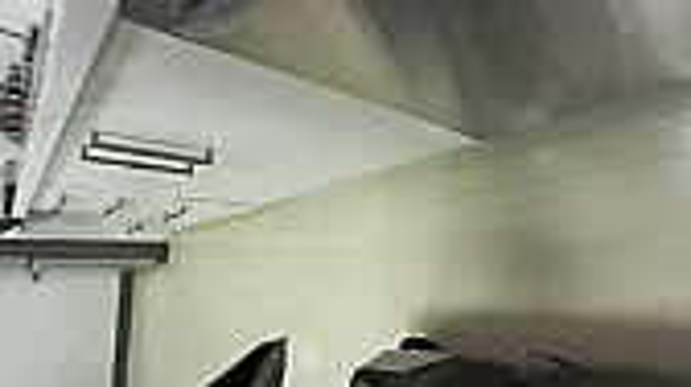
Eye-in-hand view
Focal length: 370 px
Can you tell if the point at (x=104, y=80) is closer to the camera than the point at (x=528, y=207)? Yes
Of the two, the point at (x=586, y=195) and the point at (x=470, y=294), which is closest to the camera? The point at (x=586, y=195)
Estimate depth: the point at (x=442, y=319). 0.955 metres
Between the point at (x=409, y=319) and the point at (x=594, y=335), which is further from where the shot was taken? The point at (x=409, y=319)
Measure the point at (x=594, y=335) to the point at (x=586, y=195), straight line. 0.276 metres
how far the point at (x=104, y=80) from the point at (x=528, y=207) 0.832 metres
